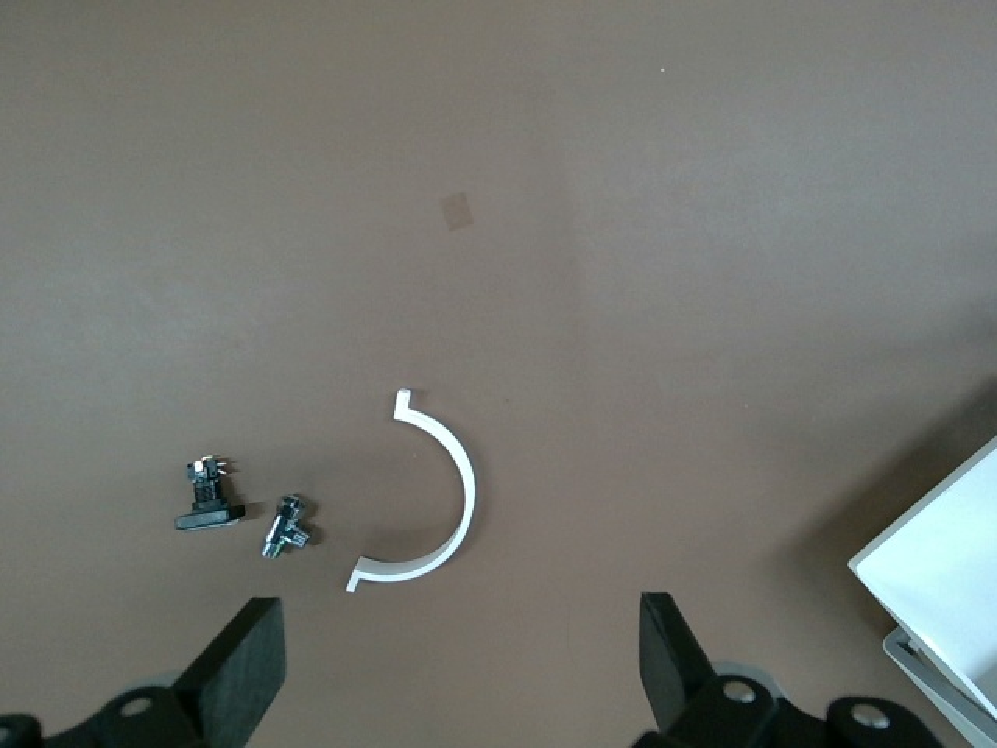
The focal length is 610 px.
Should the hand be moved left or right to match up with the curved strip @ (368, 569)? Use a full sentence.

Relative to the end effector, the curved strip @ (368, 569) falls on the left.

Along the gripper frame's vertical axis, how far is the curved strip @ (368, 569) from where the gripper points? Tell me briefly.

It's 5.9in down in the gripper's frame.

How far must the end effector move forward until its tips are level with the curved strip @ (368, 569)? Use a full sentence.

In the pointing direction, the distance still to close between the jaws and the curved strip @ (368, 569) is 15.3in.

